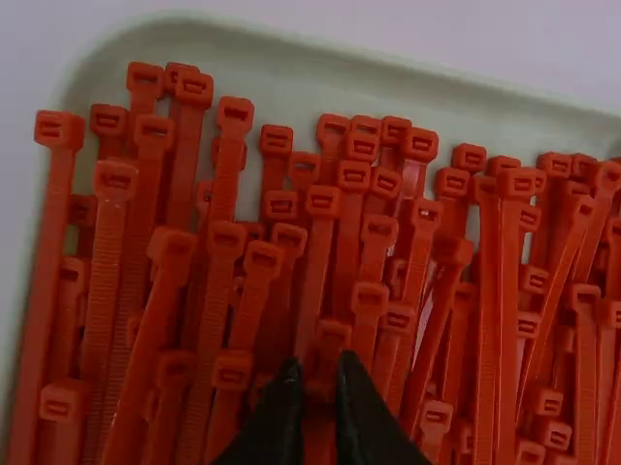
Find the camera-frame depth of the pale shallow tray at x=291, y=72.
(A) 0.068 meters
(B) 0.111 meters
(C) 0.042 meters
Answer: B
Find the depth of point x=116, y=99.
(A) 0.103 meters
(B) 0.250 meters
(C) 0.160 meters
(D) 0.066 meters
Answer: A
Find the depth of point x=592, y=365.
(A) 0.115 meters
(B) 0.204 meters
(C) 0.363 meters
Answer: A
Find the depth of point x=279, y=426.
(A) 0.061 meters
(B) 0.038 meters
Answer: A
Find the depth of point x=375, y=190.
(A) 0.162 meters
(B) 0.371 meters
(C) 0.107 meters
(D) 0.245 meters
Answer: C
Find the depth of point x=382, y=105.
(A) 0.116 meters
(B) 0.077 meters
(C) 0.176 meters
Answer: A
